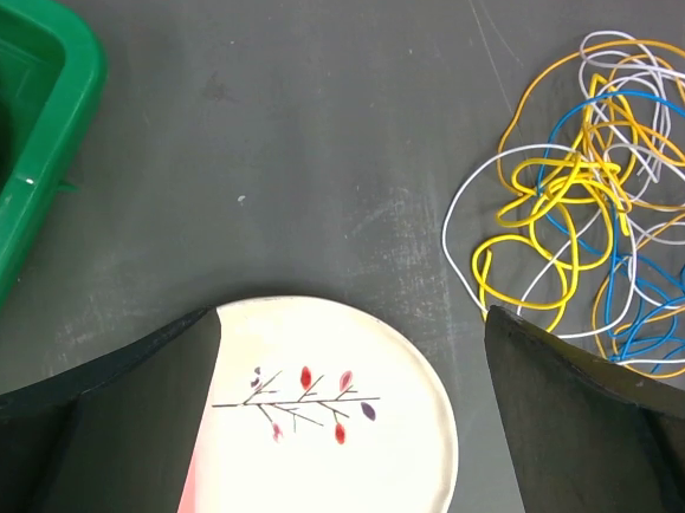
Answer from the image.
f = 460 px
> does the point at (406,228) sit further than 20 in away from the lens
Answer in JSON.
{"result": false}
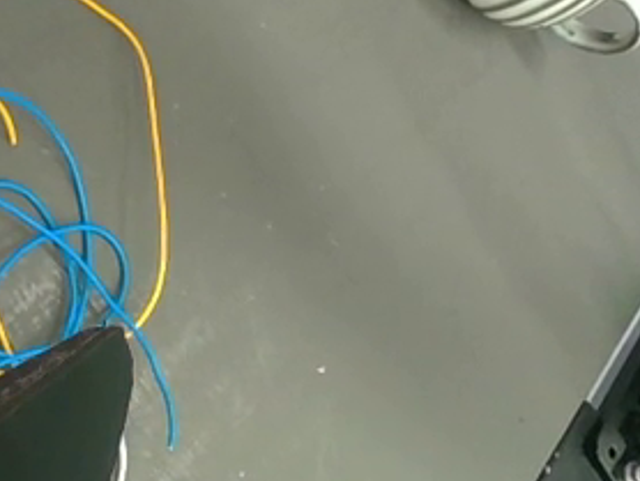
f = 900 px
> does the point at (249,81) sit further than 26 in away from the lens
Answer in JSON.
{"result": false}
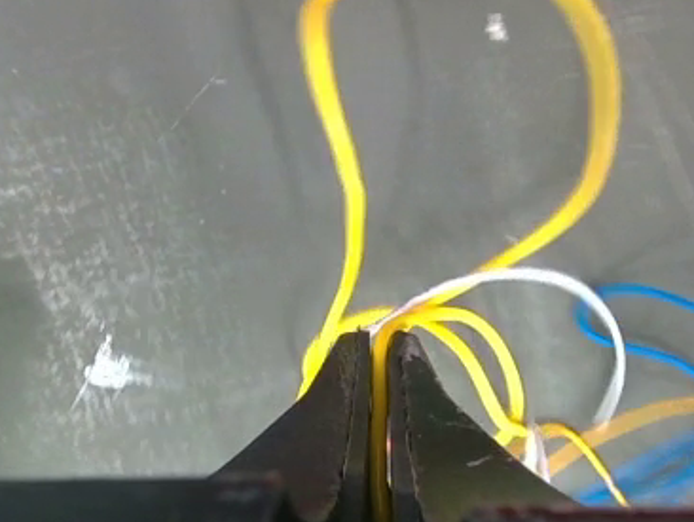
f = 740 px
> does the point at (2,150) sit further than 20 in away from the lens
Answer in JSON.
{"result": false}
